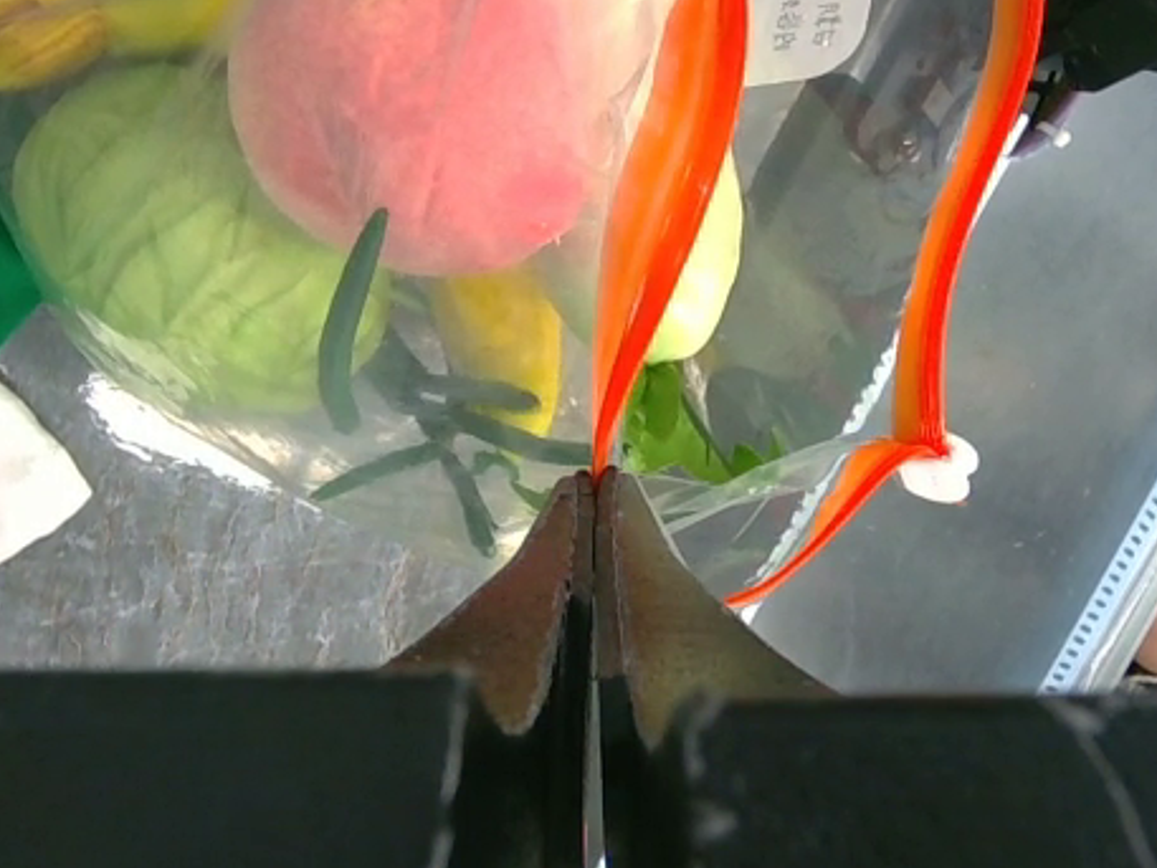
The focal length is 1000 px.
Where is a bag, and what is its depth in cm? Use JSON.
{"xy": [348, 130], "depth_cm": 19.0}
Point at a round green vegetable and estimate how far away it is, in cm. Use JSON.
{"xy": [201, 294], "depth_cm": 21.6}
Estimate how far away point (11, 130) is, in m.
0.241
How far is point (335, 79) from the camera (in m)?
0.187
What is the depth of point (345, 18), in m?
0.185
